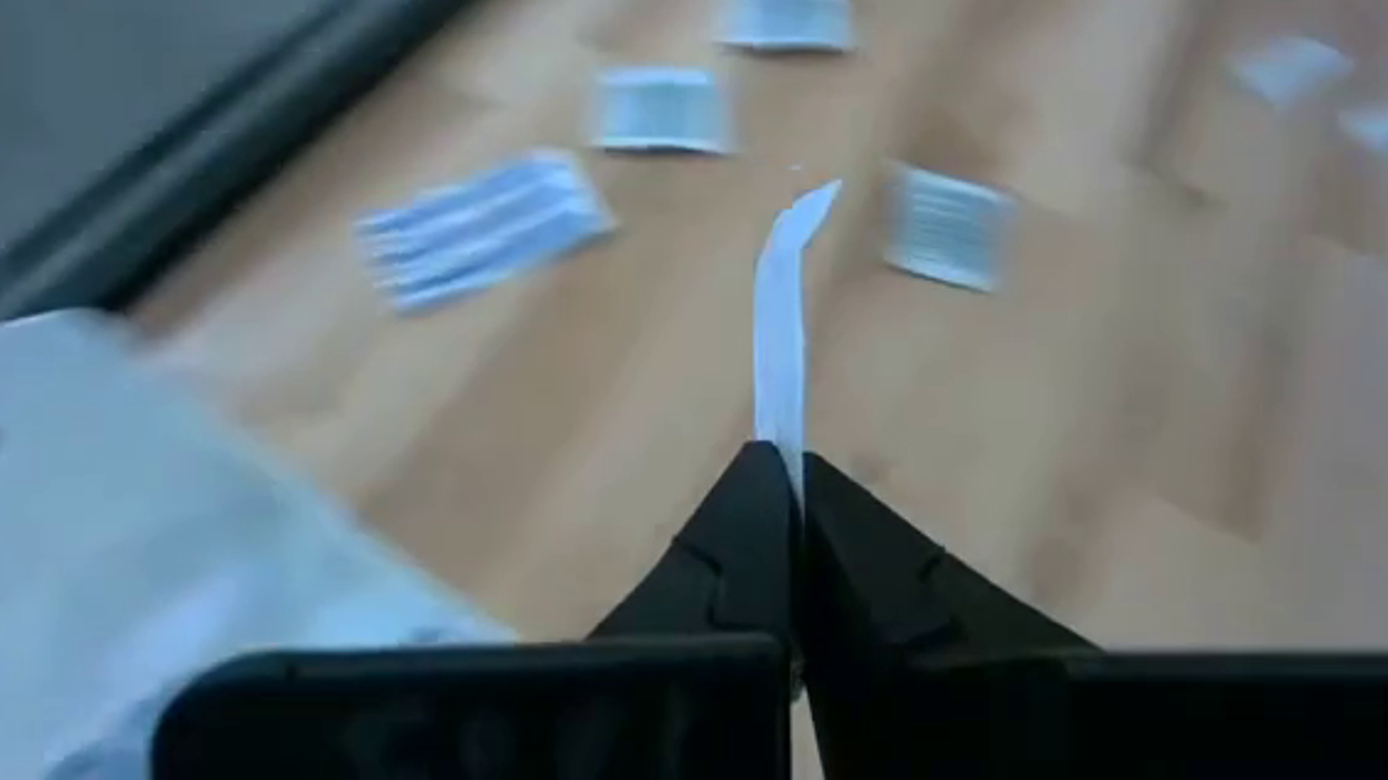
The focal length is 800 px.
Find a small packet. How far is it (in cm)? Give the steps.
Location: (660, 107)
Edge pixels: (596, 107), (726, 111)
Span in pixels = √((726 − 596)² + (111 − 107)²) = 130 px
Real span ≈ 6.0 cm
Depth = focal length × real span / span in pixels = 800 × 6.0 / 130 = 36.9 cm
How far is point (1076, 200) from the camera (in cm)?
34.5
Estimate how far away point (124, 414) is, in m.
0.24
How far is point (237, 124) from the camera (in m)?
0.34
